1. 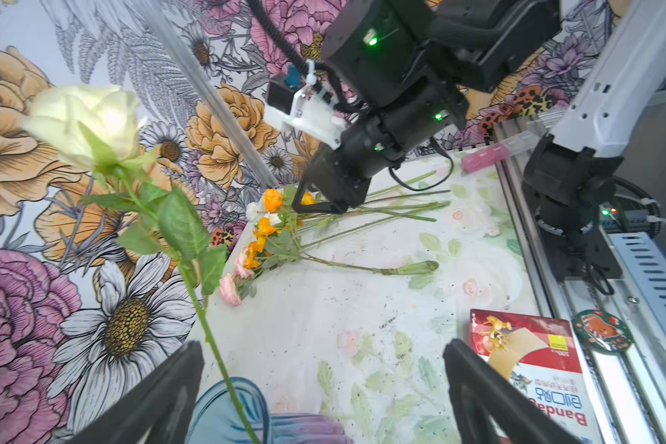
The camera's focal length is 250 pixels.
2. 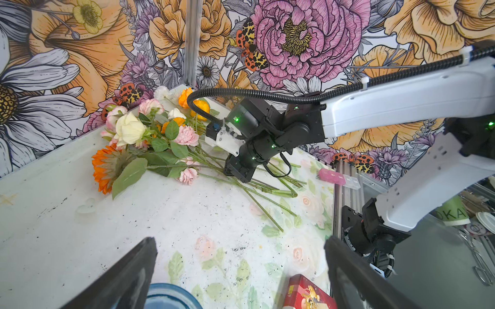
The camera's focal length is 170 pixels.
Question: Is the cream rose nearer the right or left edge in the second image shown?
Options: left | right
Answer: left

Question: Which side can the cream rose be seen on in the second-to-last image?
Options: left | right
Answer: left

